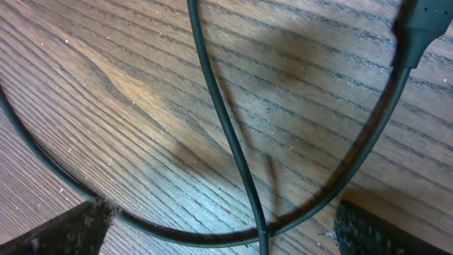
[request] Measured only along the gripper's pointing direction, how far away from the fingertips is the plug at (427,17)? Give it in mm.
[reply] 10mm.
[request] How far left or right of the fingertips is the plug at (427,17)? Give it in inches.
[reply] Right: 2.6in.
